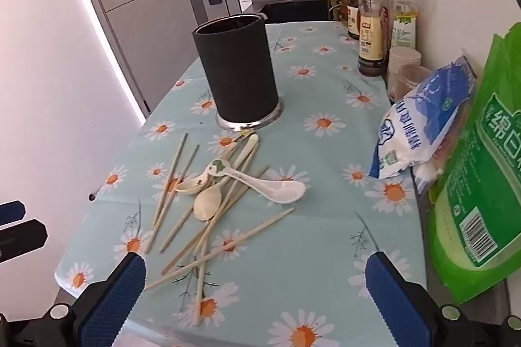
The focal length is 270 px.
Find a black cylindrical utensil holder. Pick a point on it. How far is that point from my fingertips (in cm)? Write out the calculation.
Where the fingertips would meet: pixel (255, 254), depth ≈ 12.9 cm
Black cylindrical utensil holder: pixel (232, 45), depth ≈ 33.1 cm
Ahead = object depth - fingertip depth = 33.1 - 12.9 = 20.2 cm
Right of the fingertips ≈ -2.9 cm
Down from the fingertips ≈ -21.5 cm
Total distance = √(ahead² + right² + down²) = √(20.2² + (-2.9)² + (-21.5)²) = 29.6 cm
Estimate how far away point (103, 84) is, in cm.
153.9
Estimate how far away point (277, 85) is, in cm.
51.0
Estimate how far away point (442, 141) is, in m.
0.235
